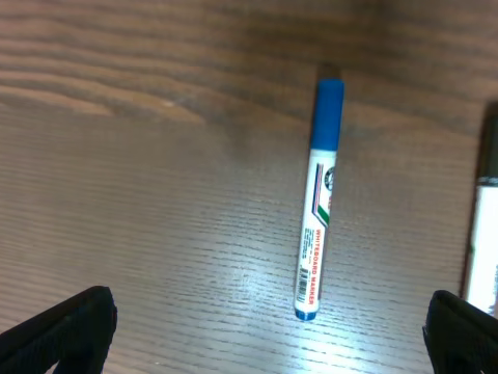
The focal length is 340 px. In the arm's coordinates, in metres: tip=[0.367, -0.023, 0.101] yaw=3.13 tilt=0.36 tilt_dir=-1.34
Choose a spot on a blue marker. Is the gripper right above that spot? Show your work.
Blue marker: at (331, 86)
Going straight down, the gripper lands at: (283, 224)
Gap right in the picture ≈ 0.026 m
Gap up in the picture ≈ 0.079 m
Picture right, in the arm's axes = (cos(yaw), sin(yaw)) = (cos(3.13), sin(3.13)) = (-1.000, 0.012)
Picture up, in the arm's axes = (-sin(yaw), cos(yaw)) = (-0.012, -1.000)
Move = gap right * picture right + gap up * picture up = 0.026 * (-1.000, 0.012) + 0.079 * (-0.012, -1.000) = (-0.027, -0.079) m
Goal = tip + move = (0.367, -0.023) + (-0.027, -0.079) = (0.340, -0.102) m
Distance to move = sqrt((-0.027)^2 + (-0.079)^2) = 0.083 m
Lined up (within 0.02 m)? 0.083 >= 0.02, so no
